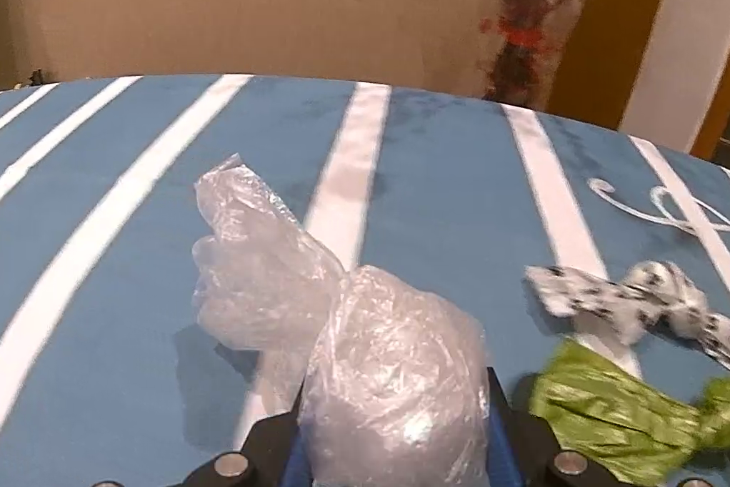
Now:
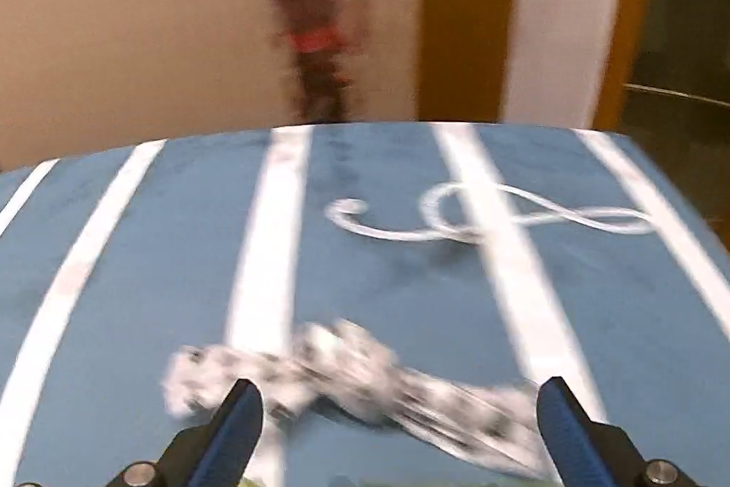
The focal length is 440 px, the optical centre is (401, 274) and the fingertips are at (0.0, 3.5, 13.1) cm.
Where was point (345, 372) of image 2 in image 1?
[681, 297]
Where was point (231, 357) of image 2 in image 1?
[586, 277]
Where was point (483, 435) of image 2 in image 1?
out of view
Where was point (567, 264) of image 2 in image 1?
out of view
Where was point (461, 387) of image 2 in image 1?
out of view
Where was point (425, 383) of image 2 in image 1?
[716, 317]
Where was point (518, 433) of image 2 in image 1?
out of view
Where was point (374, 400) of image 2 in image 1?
[697, 321]
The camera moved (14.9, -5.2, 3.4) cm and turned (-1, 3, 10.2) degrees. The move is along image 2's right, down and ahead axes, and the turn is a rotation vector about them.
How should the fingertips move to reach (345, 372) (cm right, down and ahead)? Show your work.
Same point in image 1: (681, 297)
Lens distortion: too large to triangulate
Estimated depth ≈ 15.8 cm
Right of the camera = (x - centre x) · depth / focal length = (345 - 401) · 15.8 / 440 = -2.0 cm
Down from the camera = (y - centre y) · depth / focal length = (372 - 274) · 15.8 / 440 = 3.5 cm
Offset = (right, down, depth) - fingertips = (-2.0, 3.5, 15.8) - (0.0, 3.5, 13.1) = (-2.0, 0.0, 2.7) cm
Would closing now pinch that exact spot? no
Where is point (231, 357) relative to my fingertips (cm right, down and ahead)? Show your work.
Same point in image 1: (586, 277)
Lens distortion: too large to triangulate
Estimated depth ≈ 17.2 cm
Right of the camera ≈ -7.1 cm
Down from the camera ≈ 3.5 cm
Offset = (right, down, depth) - fingertips = (-7.1, 3.5, 17.2) - (0.0, 3.5, 13.1) = (-7.1, 0.0, 4.1) cm
Would closing now pinch that exact spot? no
